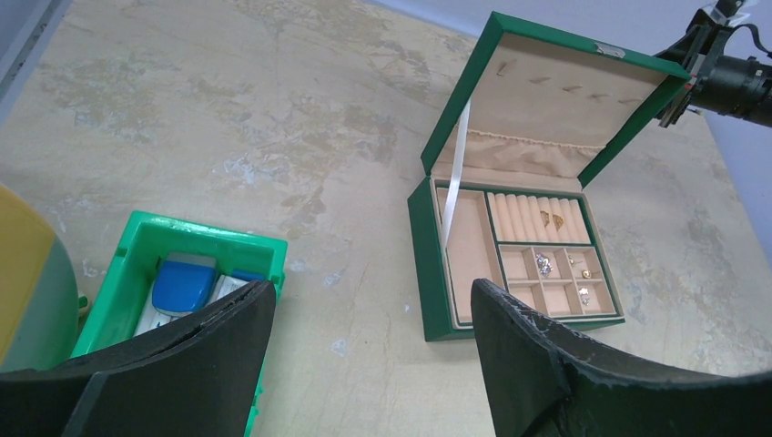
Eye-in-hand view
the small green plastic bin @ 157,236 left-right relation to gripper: left
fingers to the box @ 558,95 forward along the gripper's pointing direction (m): 0.284
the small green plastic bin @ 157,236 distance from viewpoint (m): 0.310
